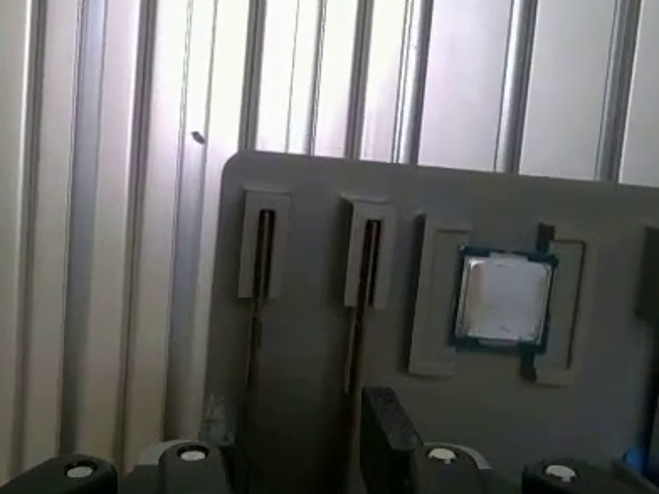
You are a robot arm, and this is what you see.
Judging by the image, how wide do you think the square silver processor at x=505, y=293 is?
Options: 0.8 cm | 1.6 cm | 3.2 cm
3.2 cm
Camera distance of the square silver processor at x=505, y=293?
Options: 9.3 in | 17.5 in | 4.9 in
9.3 in
